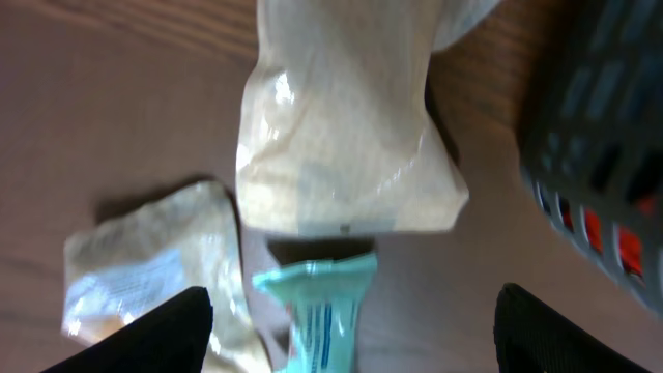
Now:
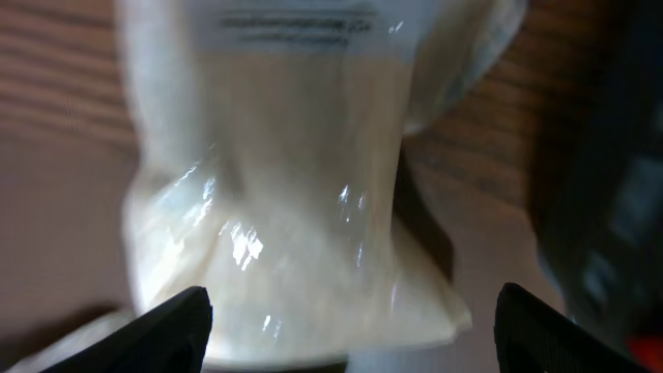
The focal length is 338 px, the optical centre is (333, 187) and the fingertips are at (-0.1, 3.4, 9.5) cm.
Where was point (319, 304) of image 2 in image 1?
[369, 164]
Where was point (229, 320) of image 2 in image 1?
[303, 178]
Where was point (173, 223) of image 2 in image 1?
[274, 103]
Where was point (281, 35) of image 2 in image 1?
out of view
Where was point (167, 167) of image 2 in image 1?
[276, 64]
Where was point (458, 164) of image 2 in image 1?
[465, 90]
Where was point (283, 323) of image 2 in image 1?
[340, 182]
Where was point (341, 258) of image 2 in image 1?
[388, 122]
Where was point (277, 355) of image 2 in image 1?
[330, 211]
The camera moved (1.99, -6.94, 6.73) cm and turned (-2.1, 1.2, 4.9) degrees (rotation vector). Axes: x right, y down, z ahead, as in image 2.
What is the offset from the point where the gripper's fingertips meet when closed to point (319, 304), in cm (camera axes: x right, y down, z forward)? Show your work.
Match in image 1: (369, 164)
Lens distortion: small
With the camera's turn undone = (369, 164) rotated by (2.1, -1.2, -4.9) degrees = (359, 149)
Parallax in y = 149 - 304 = -155 px
Pixels from centre = 149 - 187 = -38 px
Depth = (focal length * move down - pixels from centre * move ahead) / parallax = (338 * (-6.94) - (-38) * 6.73) / (-155) = (-2345.72 - (-255.74)) / (-155) = -2089.98 / (-155) = 13.5 cm
Right of the camera = (x - centre x) * depth / focal length = (319 - 333) * 13.5 / 338 = -0.6 cm
Down from the camera = (y - centre y) * depth / focal length = (304 - 187) * 13.5 / 338 = 4.7 cm
From the fingertips = (right, down, depth) - fingertips = (-0.6, 4.7, 13.5) - (-0.1, 3.4, 9.5) = (-0.5, 1.3, 4.0) cm
If I closed now, would that point be between the fingertips? no
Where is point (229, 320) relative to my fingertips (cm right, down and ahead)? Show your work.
Match in image 1: (303, 178)
Lens distortion: small
With the camera's turn undone = (303, 178) rotated by (2.1, -1.2, -4.9) degrees = (295, 168)
Parallax in y = 168 - 320 = -152 px
Pixels from centre = 168 - 187 = -19 px
Depth = (focal length * move down - pixels from centre * move ahead) / parallax = (338 * (-6.94) - (-19) * 6.73) / (-152) = (-2345.72 - (-127.87)) / (-152) = -2217.85 / (-152) = 14.6 cm
Right of the camera = (x - centre x) * depth / focal length = (229 - 333) * 14.6 / 338 = -4.5 cm
Down from the camera = (y - centre y) * depth / focal length = (320 - 187) * 14.6 / 338 = 5.7 cm
From the fingertips = (right, down, depth) - fingertips = (-4.5, 5.7, 14.6) - (-0.1, 3.4, 9.5) = (-4.4, 2.3, 5.1) cm
If I closed now, would that point be between the fingertips? no
